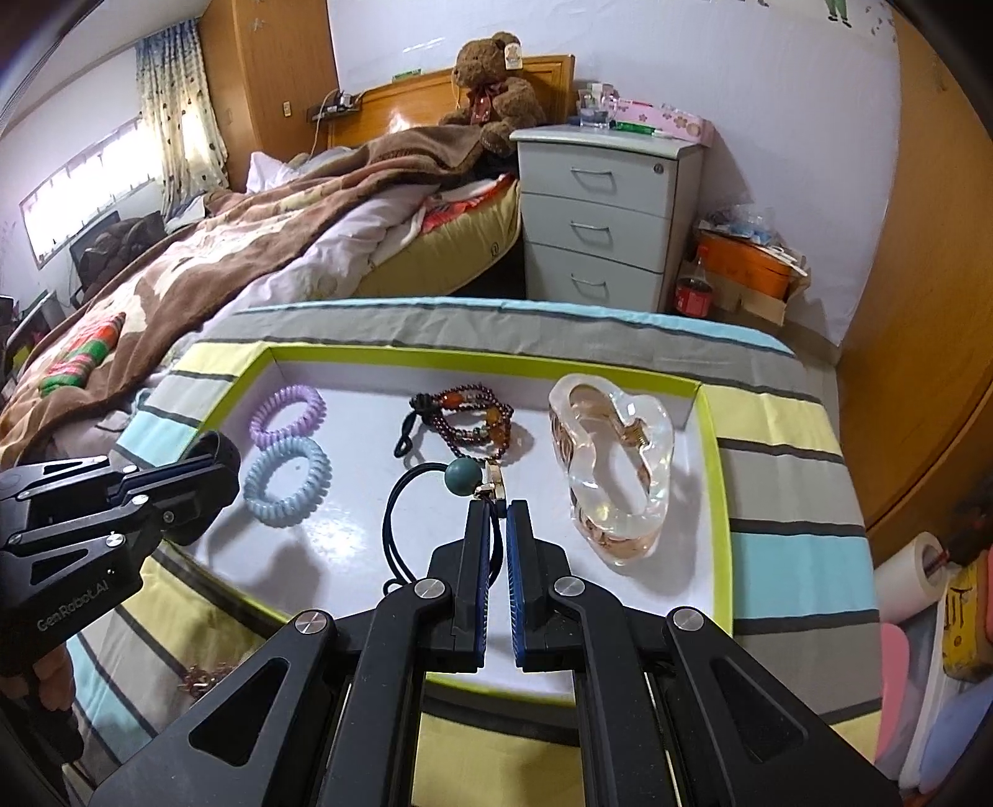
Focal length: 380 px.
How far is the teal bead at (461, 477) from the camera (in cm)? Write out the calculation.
Real span ≈ 1.3 cm
Edge pixels: (450, 491), (475, 461)
Span in pixels = √((475 − 450)² + (491 − 461)²) = 39 px
Distance = focal length × real span ÷ span in pixels = 380 × 1.3 ÷ 39 = 12.7 cm
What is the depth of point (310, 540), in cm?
16.8
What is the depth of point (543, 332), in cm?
26.7
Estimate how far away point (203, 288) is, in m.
0.531
